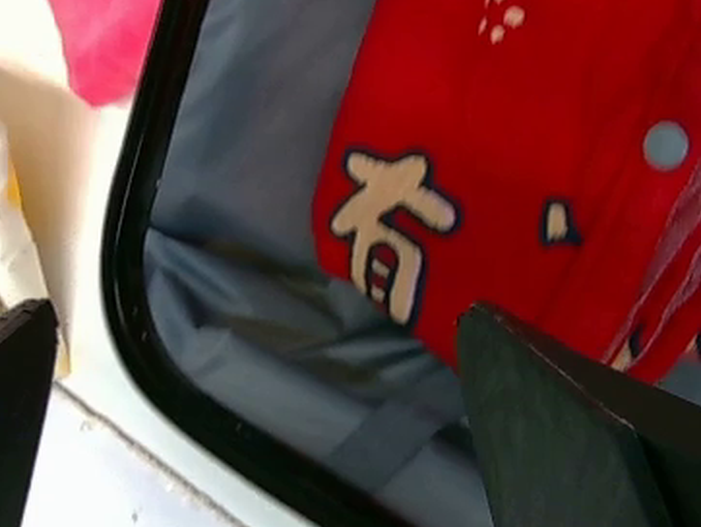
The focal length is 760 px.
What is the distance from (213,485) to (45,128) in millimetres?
251

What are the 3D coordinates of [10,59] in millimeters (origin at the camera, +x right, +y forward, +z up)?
(-226, 478, 136)

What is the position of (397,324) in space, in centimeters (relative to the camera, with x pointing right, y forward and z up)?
(2.1, 36.3, -2.8)

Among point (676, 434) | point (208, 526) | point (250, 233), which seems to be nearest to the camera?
point (676, 434)

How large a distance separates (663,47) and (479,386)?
0.156 metres

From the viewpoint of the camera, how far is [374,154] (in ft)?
1.056

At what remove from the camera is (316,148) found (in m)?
0.354

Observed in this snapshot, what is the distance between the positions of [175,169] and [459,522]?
0.181m

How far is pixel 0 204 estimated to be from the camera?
0.403m

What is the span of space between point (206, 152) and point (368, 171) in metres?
0.071

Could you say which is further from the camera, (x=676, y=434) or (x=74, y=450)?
(x=74, y=450)

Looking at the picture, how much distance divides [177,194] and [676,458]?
0.912 ft

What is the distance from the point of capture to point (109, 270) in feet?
1.064

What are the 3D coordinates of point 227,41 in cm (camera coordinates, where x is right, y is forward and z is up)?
(-5.1, 30.8, 9.2)

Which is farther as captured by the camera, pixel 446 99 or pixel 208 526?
pixel 208 526

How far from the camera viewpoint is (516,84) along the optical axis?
0.286 metres

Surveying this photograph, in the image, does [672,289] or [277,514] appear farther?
[277,514]

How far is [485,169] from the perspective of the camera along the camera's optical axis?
29.6cm

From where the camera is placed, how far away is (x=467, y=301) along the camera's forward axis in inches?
12.12

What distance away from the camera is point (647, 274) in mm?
260

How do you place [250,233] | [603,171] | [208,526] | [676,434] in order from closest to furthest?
[676,434] < [603,171] < [250,233] < [208,526]

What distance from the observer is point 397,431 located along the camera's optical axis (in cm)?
31.7

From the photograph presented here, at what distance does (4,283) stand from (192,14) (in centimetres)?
22.4
